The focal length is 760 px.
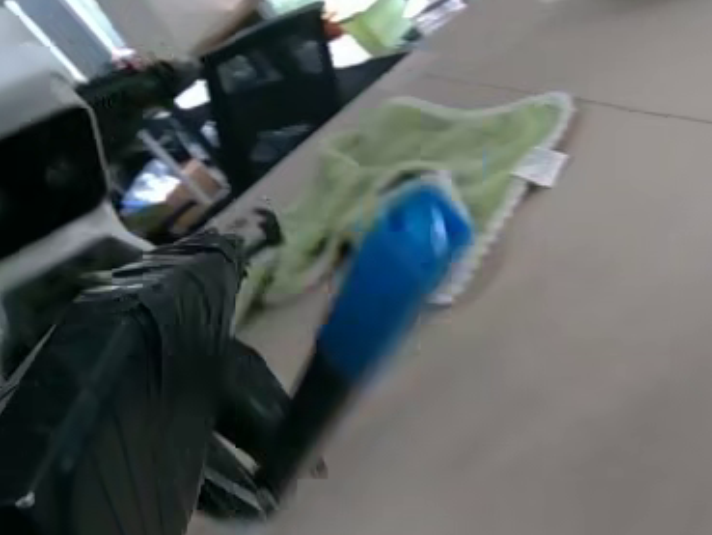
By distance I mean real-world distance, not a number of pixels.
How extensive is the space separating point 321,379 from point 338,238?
331 mm

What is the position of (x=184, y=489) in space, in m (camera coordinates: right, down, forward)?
(-0.018, 0.023, 0.083)

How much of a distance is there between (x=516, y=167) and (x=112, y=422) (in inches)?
15.38

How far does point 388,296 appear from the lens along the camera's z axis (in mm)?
158

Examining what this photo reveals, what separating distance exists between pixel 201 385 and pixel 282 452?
0.127m

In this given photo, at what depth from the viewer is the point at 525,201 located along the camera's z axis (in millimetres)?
421

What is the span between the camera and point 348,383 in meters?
0.180

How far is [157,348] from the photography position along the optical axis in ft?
0.243

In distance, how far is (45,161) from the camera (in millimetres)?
202

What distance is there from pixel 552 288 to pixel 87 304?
0.299m

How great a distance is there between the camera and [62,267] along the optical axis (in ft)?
0.733

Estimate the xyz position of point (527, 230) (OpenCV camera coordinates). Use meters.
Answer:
(0.091, -0.020, 0.399)

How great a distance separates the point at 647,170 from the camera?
0.369m

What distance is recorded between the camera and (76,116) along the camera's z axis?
0.203m

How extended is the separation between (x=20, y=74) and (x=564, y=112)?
1.090ft

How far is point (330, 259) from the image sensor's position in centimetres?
51.4

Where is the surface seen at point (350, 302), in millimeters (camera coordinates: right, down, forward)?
(-1, 7, 165)

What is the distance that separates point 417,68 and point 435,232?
60.6 cm
